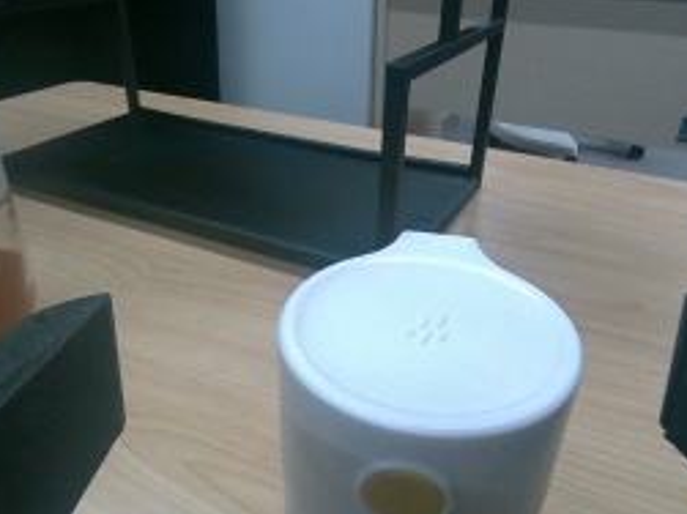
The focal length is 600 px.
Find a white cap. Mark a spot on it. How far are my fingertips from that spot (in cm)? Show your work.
Where the fingertips would meet: pixel (385, 311), depth ≈ 11.2 cm
White cap: pixel (431, 348), depth ≈ 12.3 cm
Ahead = object depth − fingertip depth = 12.3 − 11.2 = 1.1 cm
Right of the fingertips ≈ 1.0 cm
Down from the fingertips ≈ 0.8 cm
Total distance = √(ahead² + right² + down²) = √(1.1² + 1.0² + 0.8²) = 1.7 cm
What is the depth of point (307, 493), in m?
0.127
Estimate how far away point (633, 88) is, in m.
1.492
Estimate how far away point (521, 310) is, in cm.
13.3
